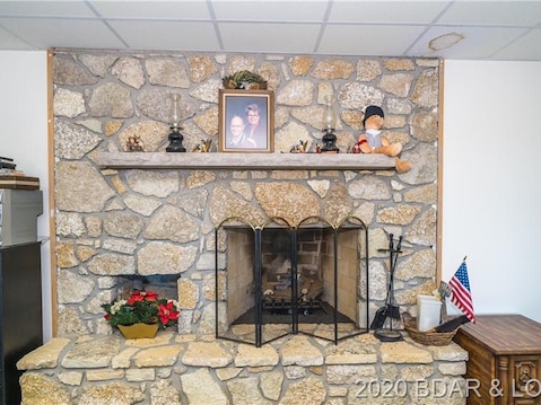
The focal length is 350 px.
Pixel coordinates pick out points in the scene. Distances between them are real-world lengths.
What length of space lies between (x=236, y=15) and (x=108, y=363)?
2.15m

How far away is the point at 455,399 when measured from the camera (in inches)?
85.4

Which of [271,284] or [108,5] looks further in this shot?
[271,284]

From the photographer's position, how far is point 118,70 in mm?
2500

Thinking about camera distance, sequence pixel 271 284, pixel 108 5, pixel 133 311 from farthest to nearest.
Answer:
pixel 271 284
pixel 133 311
pixel 108 5

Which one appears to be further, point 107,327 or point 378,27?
point 107,327

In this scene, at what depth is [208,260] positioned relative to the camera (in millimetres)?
2520

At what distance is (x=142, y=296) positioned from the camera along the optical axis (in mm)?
2468

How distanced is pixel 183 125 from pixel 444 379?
2.39 meters

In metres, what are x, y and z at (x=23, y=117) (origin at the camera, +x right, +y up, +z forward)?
(-1.69, 0.58, 2.50)

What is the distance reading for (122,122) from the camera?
2509 mm

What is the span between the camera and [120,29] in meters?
2.18

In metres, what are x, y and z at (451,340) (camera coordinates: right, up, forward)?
(1.18, -0.90, 2.27)

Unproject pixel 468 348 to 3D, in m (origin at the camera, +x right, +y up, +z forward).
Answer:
(1.25, -0.92, 2.20)

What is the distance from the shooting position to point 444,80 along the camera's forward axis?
8.32 ft

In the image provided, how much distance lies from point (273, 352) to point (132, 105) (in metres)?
1.91

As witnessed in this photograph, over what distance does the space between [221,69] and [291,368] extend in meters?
2.04

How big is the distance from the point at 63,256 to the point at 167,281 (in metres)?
0.72

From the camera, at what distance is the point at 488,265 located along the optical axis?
2.57 m

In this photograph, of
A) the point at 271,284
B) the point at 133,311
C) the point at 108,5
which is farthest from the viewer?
the point at 271,284

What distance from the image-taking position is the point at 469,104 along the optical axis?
2543 millimetres

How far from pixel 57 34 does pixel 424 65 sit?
2.46 m
